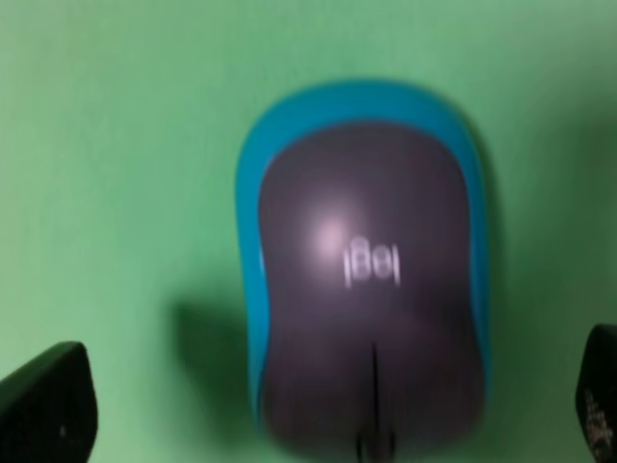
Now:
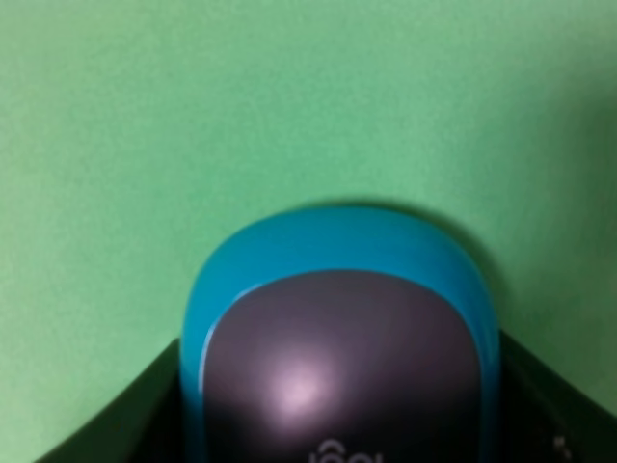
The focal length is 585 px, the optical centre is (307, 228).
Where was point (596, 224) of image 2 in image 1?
[585, 123]
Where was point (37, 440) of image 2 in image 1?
[116, 285]
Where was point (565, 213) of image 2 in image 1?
[561, 113]
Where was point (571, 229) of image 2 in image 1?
[565, 126]
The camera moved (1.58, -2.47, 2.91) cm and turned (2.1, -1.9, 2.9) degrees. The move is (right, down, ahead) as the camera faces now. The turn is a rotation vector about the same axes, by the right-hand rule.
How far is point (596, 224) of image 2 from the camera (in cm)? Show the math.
Match in image 1: (585, 123)
Lens distortion: small
Corrected for the turn = (585, 123) rotated by (-2.1, 1.9, -2.9) degrees = (602, 129)
Shift in y = 129 - 224 = -95 px
Pixels from centre = 129 - 228 = -99 px
Depth = (focal length × move down - pixels from centre × move ahead) / shift = (585 × (-2.47) - (-99) × 2.91) / (-95) = (-1444.95 - (-288.09)) / (-95) = -1156.86 / (-95) = 12.2 cm
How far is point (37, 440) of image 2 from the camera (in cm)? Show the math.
Match in image 1: (116, 285)
Lens distortion: small
Corrected for the turn = (116, 285) rotated by (-2.1, 1.9, -2.9) degrees = (140, 315)
Shift in y = 315 - 440 = -125 px
Pixels from centre = 315 - 228 = 87 px
Depth = (focal length × move down - pixels from centre × move ahead) / shift = (585 × (-2.47) - 87 × 2.91) / (-125) = (-1444.95 - 253.17) / (-125) = -1698.12 / (-125) = 13.6 cm
